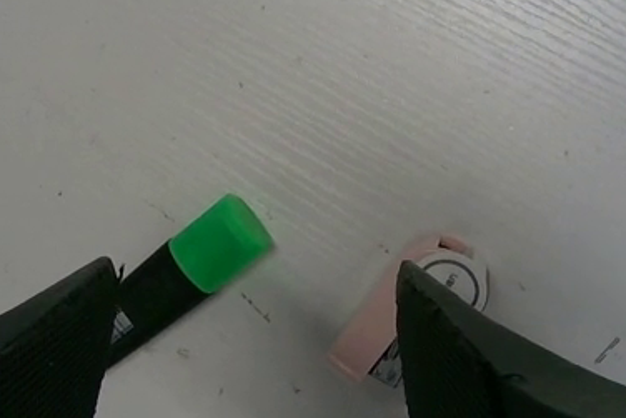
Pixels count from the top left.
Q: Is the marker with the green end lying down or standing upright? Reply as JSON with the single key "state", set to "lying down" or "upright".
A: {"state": "lying down"}
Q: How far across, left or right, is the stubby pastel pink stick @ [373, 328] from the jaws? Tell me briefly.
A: Best guess: 3.9 cm to the right.
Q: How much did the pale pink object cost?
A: can't tell from the photo
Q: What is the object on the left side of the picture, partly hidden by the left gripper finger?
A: a black highlighter with a green cap
